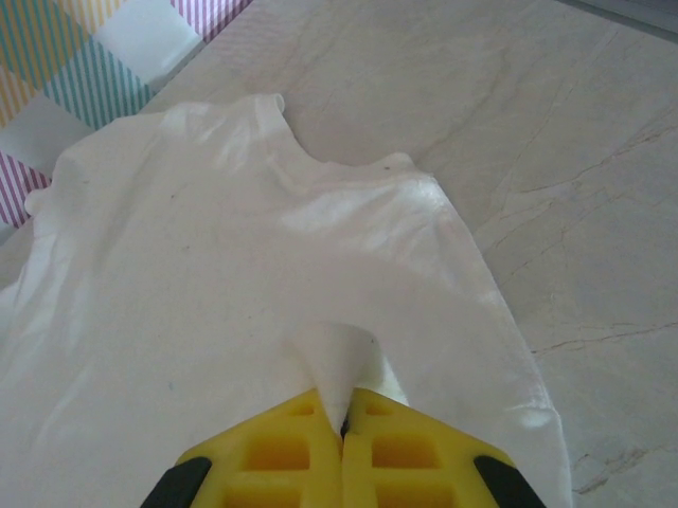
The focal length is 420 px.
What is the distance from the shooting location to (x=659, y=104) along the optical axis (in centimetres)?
20.7

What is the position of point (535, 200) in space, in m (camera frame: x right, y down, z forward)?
(0.105, -0.029, 0.216)

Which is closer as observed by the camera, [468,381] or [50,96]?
[468,381]

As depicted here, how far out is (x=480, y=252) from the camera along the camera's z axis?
21.9 centimetres

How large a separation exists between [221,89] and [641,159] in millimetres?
365

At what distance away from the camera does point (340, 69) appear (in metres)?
0.34

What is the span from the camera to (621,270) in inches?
7.24

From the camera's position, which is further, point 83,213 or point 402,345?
point 83,213

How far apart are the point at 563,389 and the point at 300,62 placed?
33.1 cm

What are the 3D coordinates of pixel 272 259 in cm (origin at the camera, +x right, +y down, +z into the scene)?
(-4.2, 0.3, 28.9)

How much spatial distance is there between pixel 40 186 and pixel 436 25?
50.7 cm

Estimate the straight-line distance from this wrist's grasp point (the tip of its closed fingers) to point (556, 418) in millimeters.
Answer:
126

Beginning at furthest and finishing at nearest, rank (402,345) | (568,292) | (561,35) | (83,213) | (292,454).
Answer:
1. (83,213)
2. (561,35)
3. (402,345)
4. (568,292)
5. (292,454)

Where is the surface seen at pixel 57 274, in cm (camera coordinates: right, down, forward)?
(-28.6, 2.0, 42.7)

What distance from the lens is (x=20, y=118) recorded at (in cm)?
47.0

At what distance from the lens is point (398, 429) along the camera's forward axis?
0.07m

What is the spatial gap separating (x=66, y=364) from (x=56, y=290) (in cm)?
9.6

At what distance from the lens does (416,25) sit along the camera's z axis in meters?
0.32

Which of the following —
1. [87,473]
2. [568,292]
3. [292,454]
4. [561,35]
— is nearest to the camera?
[292,454]

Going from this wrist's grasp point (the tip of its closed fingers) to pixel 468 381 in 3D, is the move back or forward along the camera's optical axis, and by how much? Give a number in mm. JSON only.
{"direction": "forward", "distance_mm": 102}

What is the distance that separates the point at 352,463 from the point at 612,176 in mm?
207

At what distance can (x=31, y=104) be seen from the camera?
0.47 meters

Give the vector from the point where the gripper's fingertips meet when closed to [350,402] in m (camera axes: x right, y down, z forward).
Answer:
(0.002, -0.006, -0.011)

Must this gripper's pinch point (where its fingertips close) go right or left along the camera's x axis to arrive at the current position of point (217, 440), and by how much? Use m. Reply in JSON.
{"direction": "left", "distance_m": 0.021}

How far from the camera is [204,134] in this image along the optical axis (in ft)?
1.31

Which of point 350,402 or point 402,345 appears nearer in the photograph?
point 350,402

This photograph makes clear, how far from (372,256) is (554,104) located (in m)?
0.14
